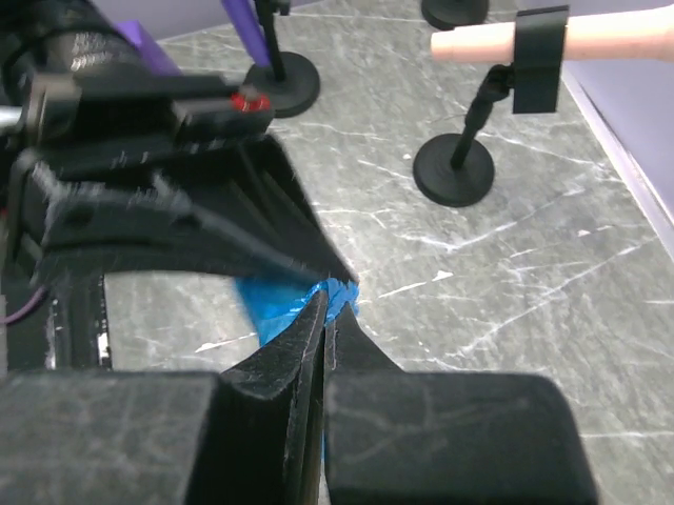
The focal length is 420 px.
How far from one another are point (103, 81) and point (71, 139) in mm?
21

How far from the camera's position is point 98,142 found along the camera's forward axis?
127 millimetres

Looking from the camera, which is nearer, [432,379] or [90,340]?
[432,379]

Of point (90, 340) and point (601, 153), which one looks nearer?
point (90, 340)

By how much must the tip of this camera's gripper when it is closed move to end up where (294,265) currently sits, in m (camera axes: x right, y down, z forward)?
(-0.015, -0.012, 0.020)

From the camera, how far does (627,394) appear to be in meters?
0.47

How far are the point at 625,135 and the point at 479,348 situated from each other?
15.26 inches

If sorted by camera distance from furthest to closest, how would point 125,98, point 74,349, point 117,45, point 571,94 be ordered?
point 571,94
point 74,349
point 117,45
point 125,98

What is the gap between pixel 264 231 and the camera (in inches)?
6.60

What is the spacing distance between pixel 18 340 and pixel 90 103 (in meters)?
0.52

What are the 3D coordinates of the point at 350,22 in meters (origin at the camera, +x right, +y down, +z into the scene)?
(0.009, -0.373, 0.673)

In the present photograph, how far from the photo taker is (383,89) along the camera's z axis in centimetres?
62.4

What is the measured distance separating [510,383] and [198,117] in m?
0.14

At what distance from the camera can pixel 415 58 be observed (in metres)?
0.65

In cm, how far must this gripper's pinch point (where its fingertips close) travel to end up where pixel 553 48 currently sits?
32.0

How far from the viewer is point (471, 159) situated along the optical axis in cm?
55.8

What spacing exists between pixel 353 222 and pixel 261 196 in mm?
381

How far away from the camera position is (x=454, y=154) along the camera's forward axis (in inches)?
21.01

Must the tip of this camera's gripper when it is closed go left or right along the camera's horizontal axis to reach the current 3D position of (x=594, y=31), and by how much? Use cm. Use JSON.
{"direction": "right", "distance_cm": 20.5}

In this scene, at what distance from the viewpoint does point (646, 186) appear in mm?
563

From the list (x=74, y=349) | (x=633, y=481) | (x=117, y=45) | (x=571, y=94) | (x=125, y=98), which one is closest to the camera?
(x=125, y=98)

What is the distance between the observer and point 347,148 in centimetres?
59.0

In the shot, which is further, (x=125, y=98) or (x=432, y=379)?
(x=125, y=98)

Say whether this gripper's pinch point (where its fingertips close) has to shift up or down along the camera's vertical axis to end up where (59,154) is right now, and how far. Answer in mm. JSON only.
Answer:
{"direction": "up", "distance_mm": 46}

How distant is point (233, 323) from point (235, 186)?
367mm

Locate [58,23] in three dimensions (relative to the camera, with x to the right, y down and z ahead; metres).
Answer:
(-0.102, -0.081, 0.147)

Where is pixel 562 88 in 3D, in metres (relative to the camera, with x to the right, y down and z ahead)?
(0.330, -0.244, 0.620)
